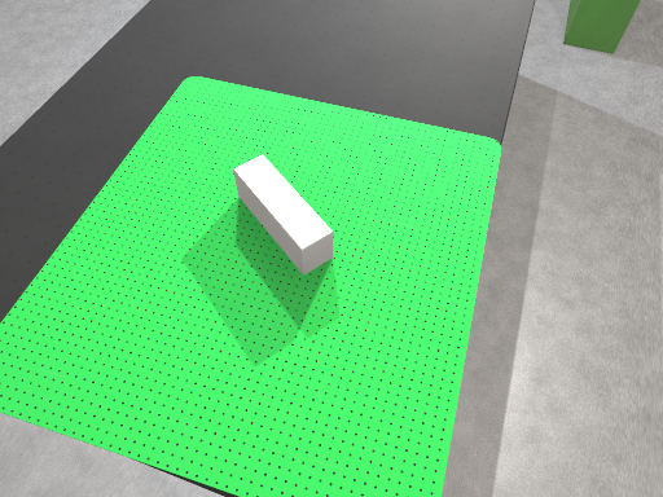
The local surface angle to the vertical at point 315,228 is 90°.
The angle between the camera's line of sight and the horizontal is 55°.
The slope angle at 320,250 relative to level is 90°.
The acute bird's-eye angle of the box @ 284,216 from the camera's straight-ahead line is 37°.
